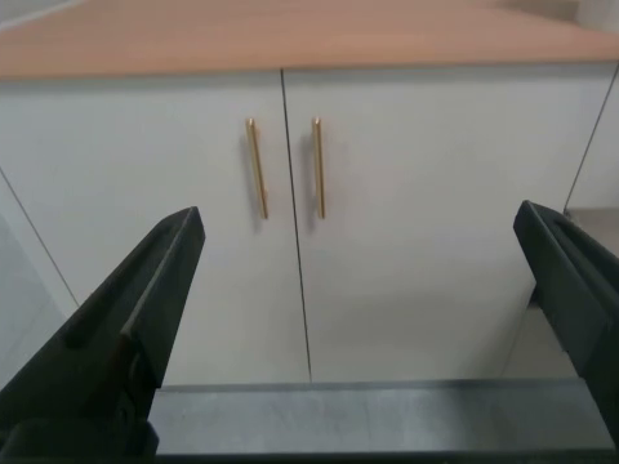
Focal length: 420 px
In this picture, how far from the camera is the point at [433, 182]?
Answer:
Approx. 59.3 centimeters.
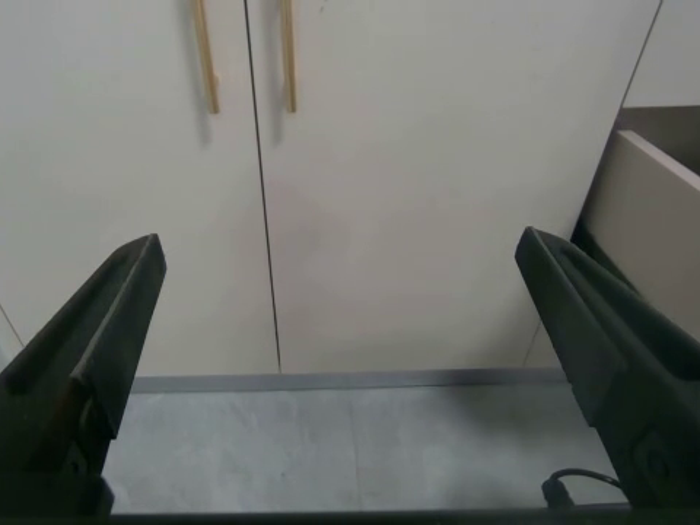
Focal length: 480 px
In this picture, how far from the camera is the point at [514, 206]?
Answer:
Approx. 63.2 centimeters.
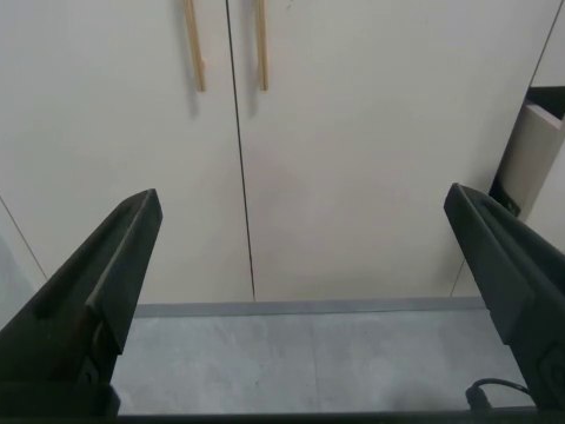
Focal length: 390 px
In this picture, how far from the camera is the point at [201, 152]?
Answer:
Approx. 58.5 centimeters.
